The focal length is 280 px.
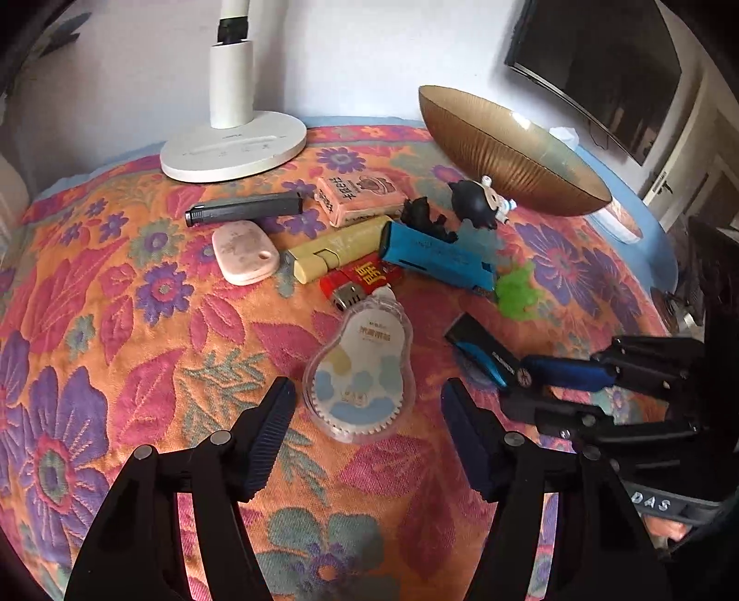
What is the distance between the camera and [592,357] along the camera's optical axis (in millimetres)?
122

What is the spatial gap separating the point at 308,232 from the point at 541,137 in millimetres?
408

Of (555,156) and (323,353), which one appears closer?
(323,353)

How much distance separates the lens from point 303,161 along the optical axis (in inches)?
9.16

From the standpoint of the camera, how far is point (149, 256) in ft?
0.476

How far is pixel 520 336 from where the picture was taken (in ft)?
0.534

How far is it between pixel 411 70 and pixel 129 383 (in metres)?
0.494

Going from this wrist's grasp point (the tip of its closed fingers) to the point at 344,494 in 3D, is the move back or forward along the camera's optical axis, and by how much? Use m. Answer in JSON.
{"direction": "back", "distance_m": 0.032}

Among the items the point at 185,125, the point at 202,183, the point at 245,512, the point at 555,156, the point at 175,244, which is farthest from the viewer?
the point at 555,156

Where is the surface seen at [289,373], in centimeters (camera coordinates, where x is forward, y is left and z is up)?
(12.6, 3.5, -3.0)

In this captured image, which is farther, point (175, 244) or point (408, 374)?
point (175, 244)

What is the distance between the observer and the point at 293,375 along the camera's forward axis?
0.411 feet

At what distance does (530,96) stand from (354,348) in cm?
64.2

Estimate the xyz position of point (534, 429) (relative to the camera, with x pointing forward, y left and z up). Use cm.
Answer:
(12.7, -9.4, -6.7)

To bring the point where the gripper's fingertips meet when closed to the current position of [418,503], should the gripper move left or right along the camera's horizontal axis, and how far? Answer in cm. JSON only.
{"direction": "right", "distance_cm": 2.3}

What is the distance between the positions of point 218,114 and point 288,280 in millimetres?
230

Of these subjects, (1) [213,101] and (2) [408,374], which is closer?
(2) [408,374]

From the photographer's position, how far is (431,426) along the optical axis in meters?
0.122

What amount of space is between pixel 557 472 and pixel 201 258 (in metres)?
0.199

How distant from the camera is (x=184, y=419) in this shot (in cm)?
10.2

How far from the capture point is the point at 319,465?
0.343ft

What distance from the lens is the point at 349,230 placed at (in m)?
0.170

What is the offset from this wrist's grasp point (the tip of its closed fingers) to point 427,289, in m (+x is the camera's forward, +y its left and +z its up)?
(0.040, -0.038, 0.047)

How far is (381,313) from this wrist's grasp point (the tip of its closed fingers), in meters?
0.034

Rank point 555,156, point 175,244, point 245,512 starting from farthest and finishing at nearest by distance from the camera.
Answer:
point 555,156 > point 175,244 > point 245,512

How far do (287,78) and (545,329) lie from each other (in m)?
0.410

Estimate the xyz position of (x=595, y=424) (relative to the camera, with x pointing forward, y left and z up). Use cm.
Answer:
(8.6, -10.1, -5.1)
